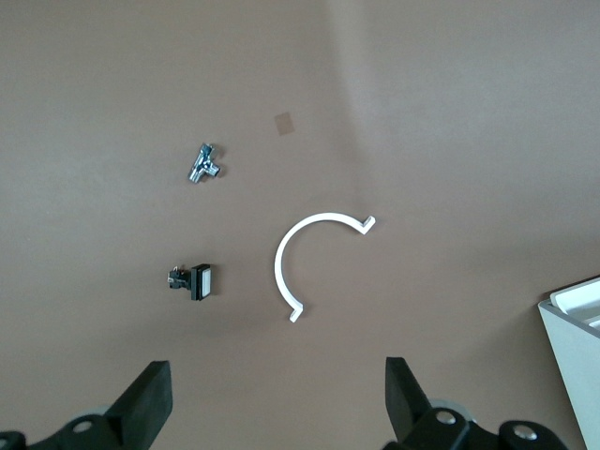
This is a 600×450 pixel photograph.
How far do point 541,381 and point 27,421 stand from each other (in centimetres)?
84.8

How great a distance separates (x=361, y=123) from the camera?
53.1 cm

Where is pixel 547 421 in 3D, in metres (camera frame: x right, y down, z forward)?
(0.394, 0.309, 0.579)

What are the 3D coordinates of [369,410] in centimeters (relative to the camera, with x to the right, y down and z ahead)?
(10.9, 29.4, 58.7)

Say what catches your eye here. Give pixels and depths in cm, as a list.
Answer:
- white curved plastic strip [279, 261]: 55.0 cm
- tiny metallic fitting [202, 163]: 53.6 cm

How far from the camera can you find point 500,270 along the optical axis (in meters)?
0.551

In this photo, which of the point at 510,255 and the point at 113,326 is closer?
the point at 510,255

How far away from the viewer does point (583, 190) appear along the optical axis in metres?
0.532

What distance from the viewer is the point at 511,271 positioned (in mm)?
551

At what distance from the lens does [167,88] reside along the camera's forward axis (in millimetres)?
534

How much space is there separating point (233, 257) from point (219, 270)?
1.22 inches

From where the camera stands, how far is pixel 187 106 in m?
0.536

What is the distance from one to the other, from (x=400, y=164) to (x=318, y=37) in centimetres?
21.7

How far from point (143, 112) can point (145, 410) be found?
0.511 metres

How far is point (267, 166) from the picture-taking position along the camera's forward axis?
544mm

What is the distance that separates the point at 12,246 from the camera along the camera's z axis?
57.2cm

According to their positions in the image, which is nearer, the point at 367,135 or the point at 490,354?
the point at 367,135
